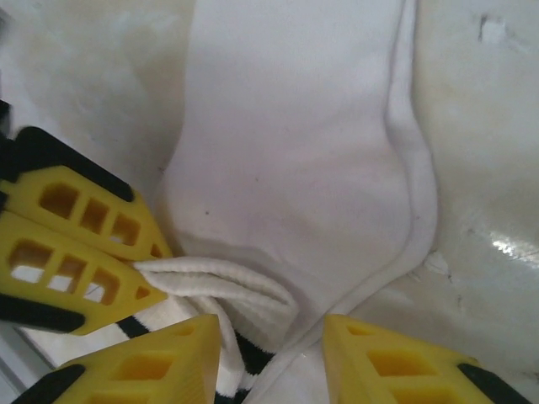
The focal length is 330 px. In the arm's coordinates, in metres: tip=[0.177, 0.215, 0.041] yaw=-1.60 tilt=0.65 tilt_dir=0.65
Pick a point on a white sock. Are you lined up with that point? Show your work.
White sock: at (286, 151)
Going straight down, the gripper lands at: (302, 308)
Error right in the image: about -0.007 m
Error up in the image: about 0.057 m
Image right, in the arm's axes = (cos(yaw), sin(yaw)) = (cos(-1.60), sin(-1.60)) = (-0.029, -1.000)
Image up, in the arm's axes = (-sin(yaw), cos(yaw)) = (1.000, -0.029)
Move = error right * image right + error up * image up = -0.007 * (-0.029, -1.000) + 0.057 * (1.000, -0.029) = (0.057, 0.005) m
Target = tip + move = (0.177, 0.215) + (0.057, 0.005) = (0.234, 0.220) m
Distance to move = sqrt(0.057^2 + 0.005^2) = 0.057 m
Lined up (within 0.02 m)? 0.057 >= 0.02, so no
